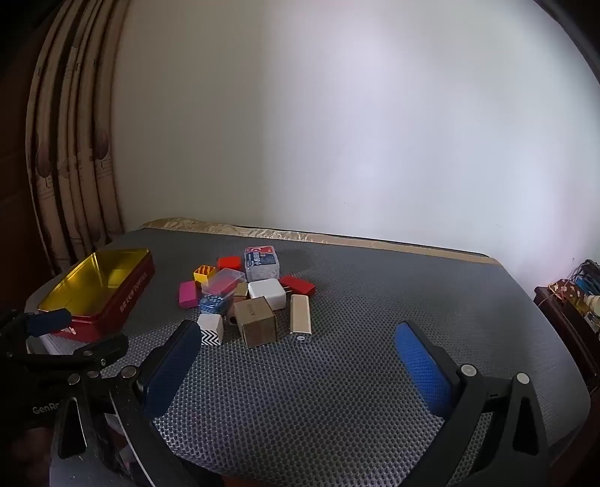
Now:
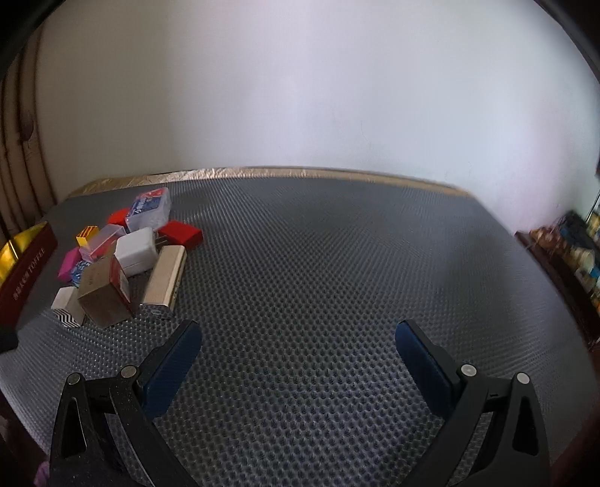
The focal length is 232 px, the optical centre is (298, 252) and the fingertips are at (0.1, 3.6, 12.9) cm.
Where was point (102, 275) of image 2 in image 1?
[264, 310]
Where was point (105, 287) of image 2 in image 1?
[269, 318]
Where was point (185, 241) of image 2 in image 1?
[307, 292]
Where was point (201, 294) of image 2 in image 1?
[327, 329]
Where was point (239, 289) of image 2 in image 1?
[355, 329]
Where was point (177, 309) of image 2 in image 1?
[313, 337]
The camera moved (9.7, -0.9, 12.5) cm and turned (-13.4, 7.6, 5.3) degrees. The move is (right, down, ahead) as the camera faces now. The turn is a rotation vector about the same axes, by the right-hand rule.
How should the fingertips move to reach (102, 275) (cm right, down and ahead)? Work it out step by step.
Same point in image 1: (264, 310)
Lens distortion: too large to triangulate
Depth by eye ≈ 14.9 cm
Right of the camera ≈ -17.2 cm
Down from the camera ≈ 2.1 cm
From the fingertips = (right, down, depth) - fingertips = (-17.2, 2.1, 14.9) - (0.1, 3.6, 12.9) = (-17.3, -1.5, 2.0) cm
Is that point where the fingertips would close? no
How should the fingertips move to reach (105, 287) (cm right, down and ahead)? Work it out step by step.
Same point in image 1: (269, 318)
Lens distortion: too large to triangulate
Depth by eye ≈ 14.3 cm
Right of the camera ≈ -16.2 cm
Down from the camera ≈ 3.0 cm
From the fingertips = (right, down, depth) - fingertips = (-16.2, 3.0, 14.3) - (0.1, 3.6, 12.9) = (-16.3, -0.6, 1.4) cm
Is that point where the fingertips would close? no
